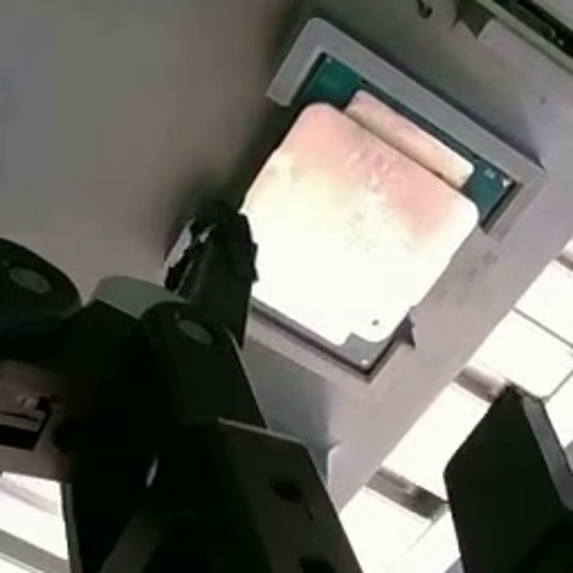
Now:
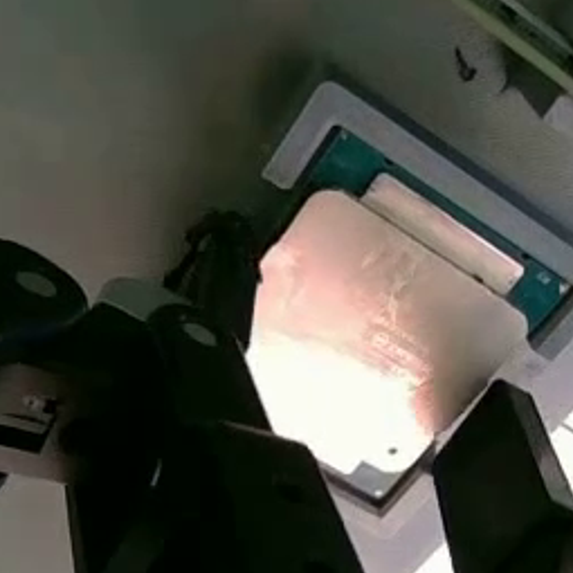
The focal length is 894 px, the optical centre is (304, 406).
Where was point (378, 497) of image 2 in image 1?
[365, 366]
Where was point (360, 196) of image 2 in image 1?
[343, 109]
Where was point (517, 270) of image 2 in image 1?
[469, 168]
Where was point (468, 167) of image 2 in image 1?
[427, 85]
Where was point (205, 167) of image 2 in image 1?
[221, 94]
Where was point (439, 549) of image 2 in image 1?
[420, 425]
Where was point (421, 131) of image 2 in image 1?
[390, 59]
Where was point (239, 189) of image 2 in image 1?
[248, 111]
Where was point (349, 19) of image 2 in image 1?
out of view
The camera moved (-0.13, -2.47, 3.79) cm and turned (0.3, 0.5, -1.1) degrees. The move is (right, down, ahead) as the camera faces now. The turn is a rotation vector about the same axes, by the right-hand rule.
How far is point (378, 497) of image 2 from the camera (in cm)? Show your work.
In image 1: (365, 366)
Lens distortion: small
Without the rotation = (365, 366) rotated by (-0.3, -0.5, 1.1) degrees = (358, 372)
Shift in y = 372 − 497 = -125 px
Pixels from centre = 372 − 406 = -34 px
Depth = (focal length × move down − pixels from centre × move ahead) ÷ shift = (894 × (-2.47) − (-34) × 3.79) ÷ (-125) = (-2208.18 − (-128.86)) ÷ (-125) = -2079.32 ÷ (-125) = 16.6 cm
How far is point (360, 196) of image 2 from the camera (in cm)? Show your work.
In image 1: (343, 109)
Lens distortion: small
Without the rotation = (343, 109) rotated by (-0.3, -0.5, 1.1) degrees = (341, 115)
Shift in y = 115 − 196 = -81 px
Pixels from centre = 115 − 406 = -291 px
Depth = (focal length × move down − pixels from centre × move ahead) ÷ shift = (894 × (-2.47) − (-291) × 3.79) ÷ (-81) = (-2208.18 − (-1102.89)) ÷ (-81) = -1105.29 ÷ (-81) = 13.6 cm
